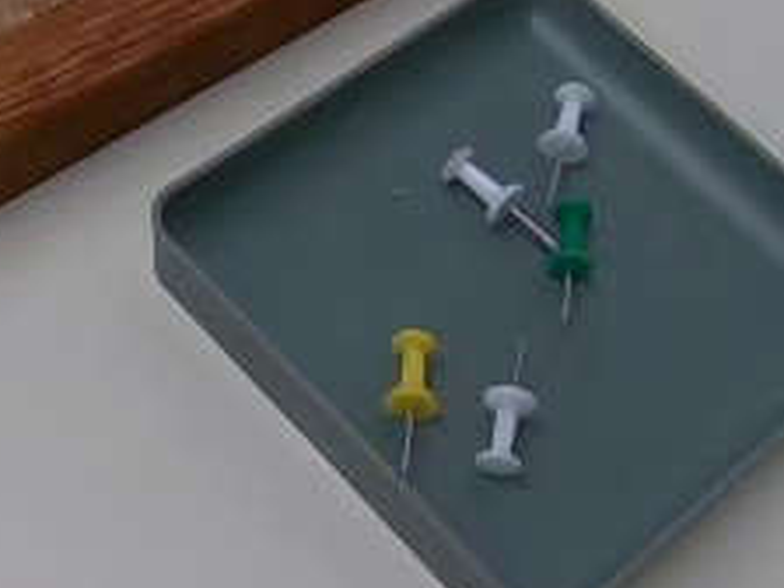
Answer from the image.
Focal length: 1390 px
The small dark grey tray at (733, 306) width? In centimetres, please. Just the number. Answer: 8.9
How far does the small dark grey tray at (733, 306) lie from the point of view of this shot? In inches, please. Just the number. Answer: 8.8
